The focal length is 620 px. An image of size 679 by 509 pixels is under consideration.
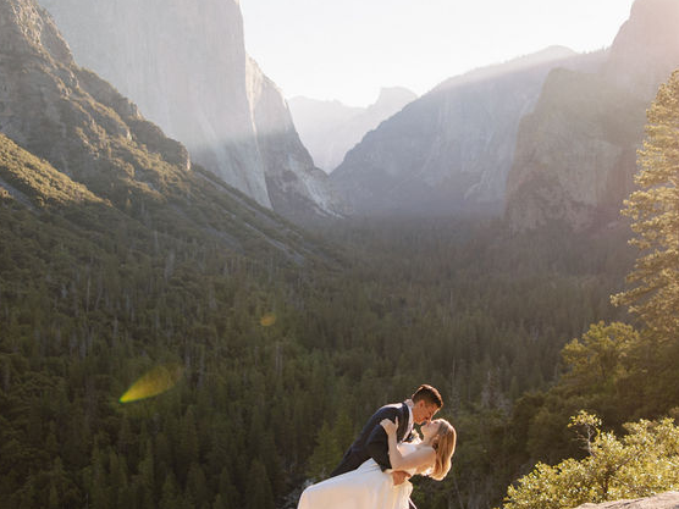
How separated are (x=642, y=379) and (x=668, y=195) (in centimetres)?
795

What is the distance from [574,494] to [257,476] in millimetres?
46634

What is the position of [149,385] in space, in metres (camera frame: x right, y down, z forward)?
(-22.83, 16.03, 75.10)

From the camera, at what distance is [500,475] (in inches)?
1280

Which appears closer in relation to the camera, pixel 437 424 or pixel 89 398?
pixel 437 424

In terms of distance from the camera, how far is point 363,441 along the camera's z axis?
23.1 ft

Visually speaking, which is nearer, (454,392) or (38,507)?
(38,507)

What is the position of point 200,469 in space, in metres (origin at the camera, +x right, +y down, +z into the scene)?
(-12.97, 20.41, 57.69)

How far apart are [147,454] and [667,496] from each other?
190 ft

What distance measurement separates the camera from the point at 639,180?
89.0ft

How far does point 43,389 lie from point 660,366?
2488 inches

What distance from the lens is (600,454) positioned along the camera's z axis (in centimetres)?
1486

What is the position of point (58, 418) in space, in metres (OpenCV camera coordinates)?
(-28.68, 16.94, 63.79)

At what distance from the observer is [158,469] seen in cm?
5962

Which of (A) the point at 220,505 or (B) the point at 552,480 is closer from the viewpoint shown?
(B) the point at 552,480

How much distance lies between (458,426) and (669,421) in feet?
126

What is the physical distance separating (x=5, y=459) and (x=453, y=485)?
1612 inches

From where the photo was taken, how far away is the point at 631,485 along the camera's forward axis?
1378 cm

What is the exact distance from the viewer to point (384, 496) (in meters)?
6.79

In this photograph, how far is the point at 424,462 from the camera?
21.9ft

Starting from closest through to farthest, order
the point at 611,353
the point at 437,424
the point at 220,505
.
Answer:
the point at 437,424 → the point at 611,353 → the point at 220,505

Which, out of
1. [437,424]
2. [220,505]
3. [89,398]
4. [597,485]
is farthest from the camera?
[89,398]

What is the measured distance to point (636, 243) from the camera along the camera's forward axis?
2702 centimetres
